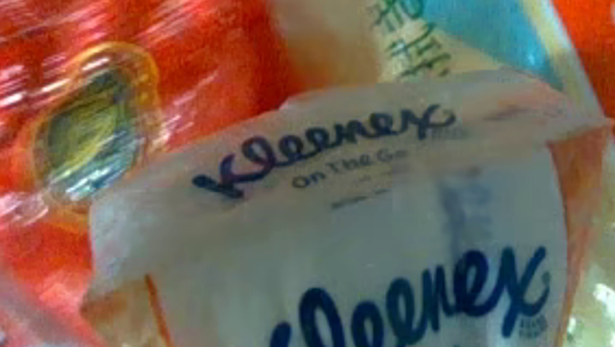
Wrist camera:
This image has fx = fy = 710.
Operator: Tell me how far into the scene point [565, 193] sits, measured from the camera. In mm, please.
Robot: 69 mm.
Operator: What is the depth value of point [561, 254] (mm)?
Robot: 69 mm.
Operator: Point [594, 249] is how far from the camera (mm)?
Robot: 104 mm.
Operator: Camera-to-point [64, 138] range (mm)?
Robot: 111 mm.
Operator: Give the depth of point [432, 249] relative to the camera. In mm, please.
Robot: 65 mm.
